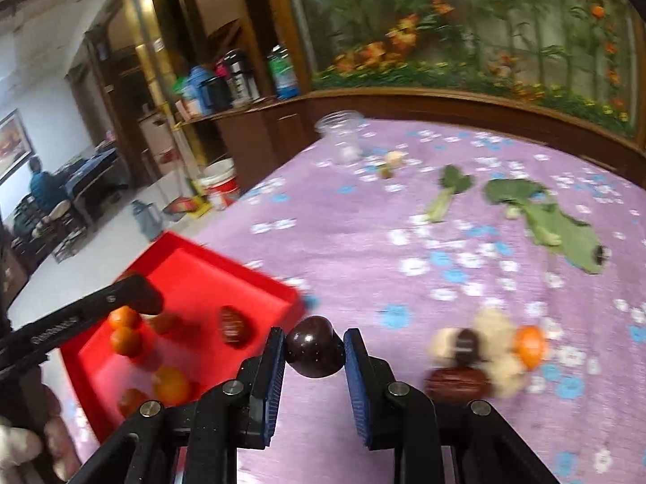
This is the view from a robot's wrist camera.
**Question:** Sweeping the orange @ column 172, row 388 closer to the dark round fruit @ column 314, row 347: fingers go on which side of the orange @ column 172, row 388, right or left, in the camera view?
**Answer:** left

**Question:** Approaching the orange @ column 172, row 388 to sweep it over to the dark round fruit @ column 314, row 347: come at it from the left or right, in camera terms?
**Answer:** left

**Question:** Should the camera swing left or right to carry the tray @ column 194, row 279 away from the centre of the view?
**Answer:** right

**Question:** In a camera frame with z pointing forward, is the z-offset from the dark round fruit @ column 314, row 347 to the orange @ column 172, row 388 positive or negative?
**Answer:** positive

